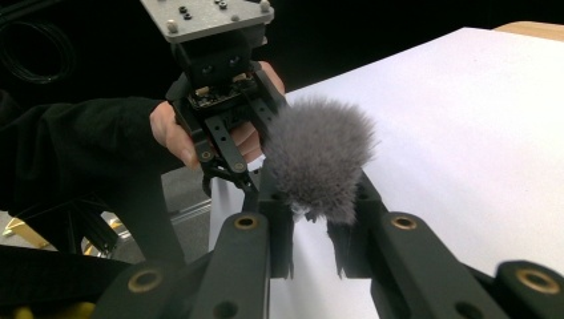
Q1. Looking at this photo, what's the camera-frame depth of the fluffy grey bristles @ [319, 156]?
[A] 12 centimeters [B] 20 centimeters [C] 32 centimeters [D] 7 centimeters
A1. [D]

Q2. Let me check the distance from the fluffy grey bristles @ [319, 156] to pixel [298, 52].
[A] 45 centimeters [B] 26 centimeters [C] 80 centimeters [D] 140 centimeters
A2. [C]

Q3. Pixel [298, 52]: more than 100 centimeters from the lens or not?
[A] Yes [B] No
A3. [B]

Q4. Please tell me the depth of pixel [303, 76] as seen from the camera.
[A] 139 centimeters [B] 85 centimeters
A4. [B]

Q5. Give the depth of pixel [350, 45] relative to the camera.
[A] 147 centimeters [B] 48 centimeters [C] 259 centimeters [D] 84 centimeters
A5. [D]

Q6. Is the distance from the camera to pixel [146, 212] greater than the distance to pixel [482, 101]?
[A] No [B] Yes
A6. [B]

